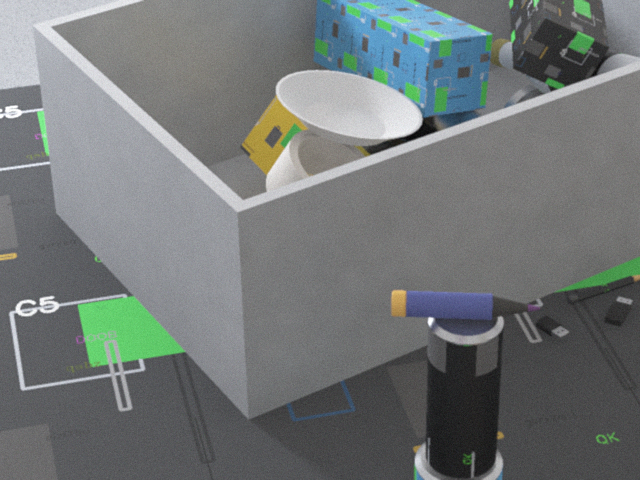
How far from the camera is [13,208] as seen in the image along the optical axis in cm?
179.6

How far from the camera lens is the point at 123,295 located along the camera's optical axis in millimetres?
1664

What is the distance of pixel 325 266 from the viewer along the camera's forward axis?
1.47m

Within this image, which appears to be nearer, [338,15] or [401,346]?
[401,346]

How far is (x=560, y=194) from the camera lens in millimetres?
1591

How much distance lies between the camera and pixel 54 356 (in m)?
1.59

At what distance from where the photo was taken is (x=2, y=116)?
1957 millimetres

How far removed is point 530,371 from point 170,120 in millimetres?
491

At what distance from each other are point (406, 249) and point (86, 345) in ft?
1.06

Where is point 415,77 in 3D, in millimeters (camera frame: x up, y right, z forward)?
(159, 93, 1664)

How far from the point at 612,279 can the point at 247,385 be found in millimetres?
407

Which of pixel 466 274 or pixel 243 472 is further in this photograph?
pixel 466 274

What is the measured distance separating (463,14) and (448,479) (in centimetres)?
82.2

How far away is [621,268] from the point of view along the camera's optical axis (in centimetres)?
168.7

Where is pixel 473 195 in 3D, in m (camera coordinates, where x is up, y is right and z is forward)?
(0.040, 0.138, 1.527)

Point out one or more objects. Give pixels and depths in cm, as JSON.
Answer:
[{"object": "marker", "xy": [454, 305], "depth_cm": 118.8}, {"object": "can", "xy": [463, 395], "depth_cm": 120.8}]

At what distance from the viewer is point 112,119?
1.56 metres

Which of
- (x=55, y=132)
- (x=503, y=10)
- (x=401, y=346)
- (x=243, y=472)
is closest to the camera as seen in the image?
(x=243, y=472)
